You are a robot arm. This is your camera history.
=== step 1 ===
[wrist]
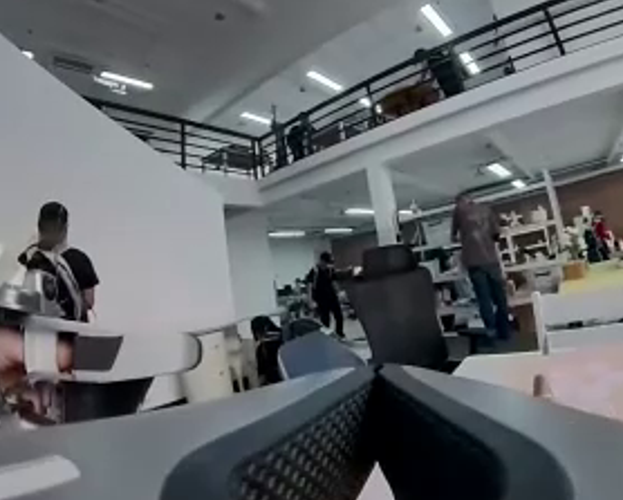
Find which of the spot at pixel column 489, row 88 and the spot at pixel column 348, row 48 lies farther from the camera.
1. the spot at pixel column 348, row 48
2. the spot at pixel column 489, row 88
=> 1
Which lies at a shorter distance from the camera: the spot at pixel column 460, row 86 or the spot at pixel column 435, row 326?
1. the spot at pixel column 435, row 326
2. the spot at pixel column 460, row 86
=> 1
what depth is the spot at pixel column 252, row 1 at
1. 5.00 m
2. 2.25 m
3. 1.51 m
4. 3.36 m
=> 1
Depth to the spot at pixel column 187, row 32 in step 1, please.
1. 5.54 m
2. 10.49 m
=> 1
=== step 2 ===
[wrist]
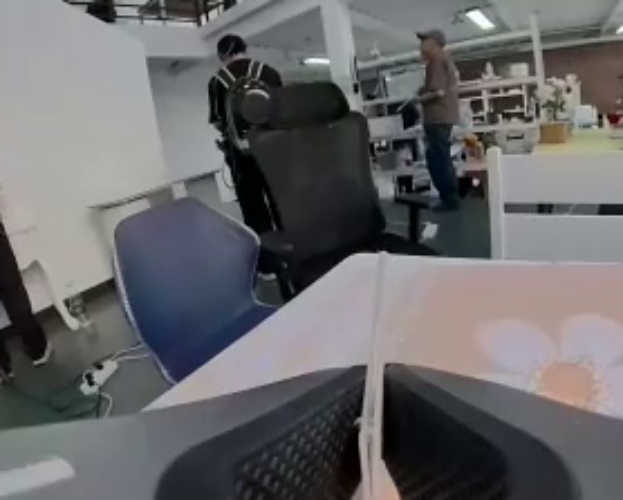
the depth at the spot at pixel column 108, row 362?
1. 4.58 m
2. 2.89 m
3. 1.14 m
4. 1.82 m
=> 4
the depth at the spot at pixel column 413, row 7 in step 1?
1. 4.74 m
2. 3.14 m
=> 1
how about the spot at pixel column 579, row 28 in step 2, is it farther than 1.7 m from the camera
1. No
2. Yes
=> 2
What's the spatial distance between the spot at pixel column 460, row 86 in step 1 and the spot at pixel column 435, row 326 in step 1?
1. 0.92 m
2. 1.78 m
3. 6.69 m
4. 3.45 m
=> 4
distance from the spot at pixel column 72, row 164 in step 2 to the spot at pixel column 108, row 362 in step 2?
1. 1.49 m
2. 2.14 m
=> 1
